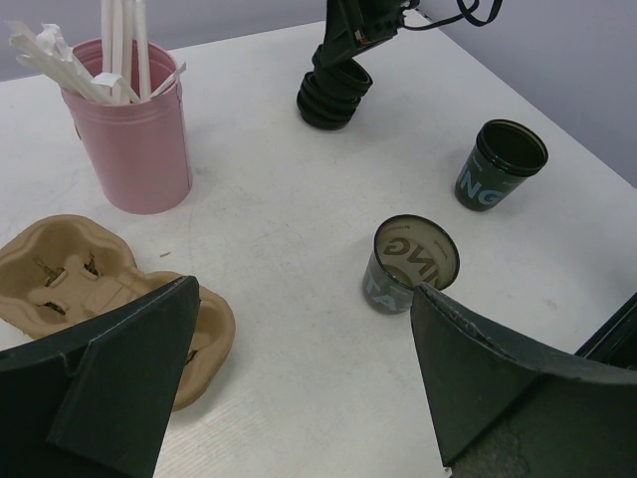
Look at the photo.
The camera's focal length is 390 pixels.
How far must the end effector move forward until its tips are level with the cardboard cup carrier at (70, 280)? 123 mm
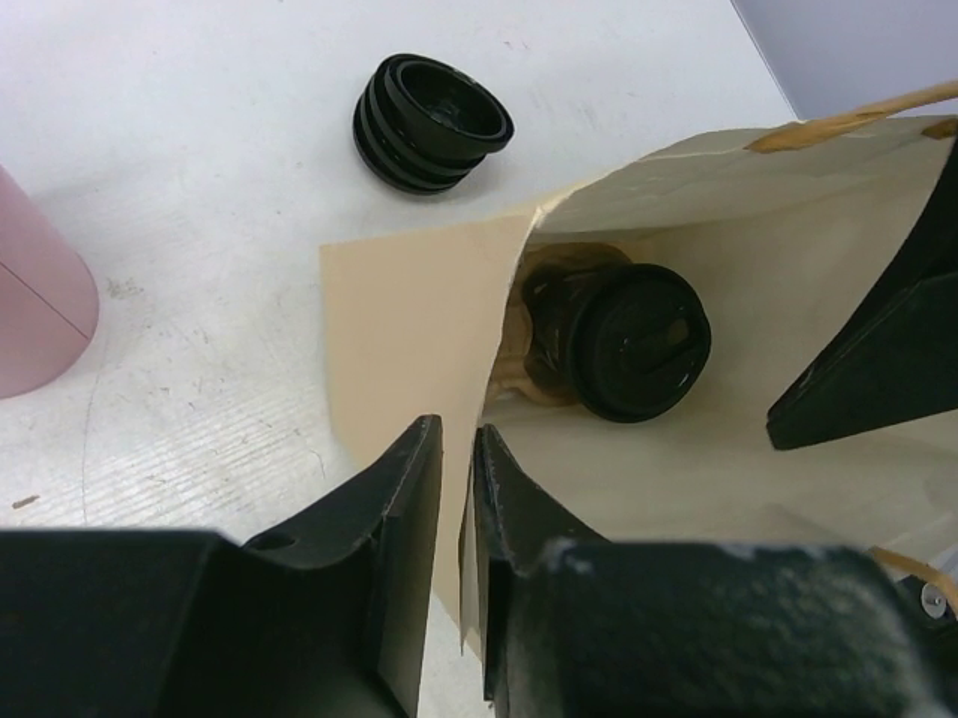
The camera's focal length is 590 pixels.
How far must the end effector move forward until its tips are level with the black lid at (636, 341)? 118 mm
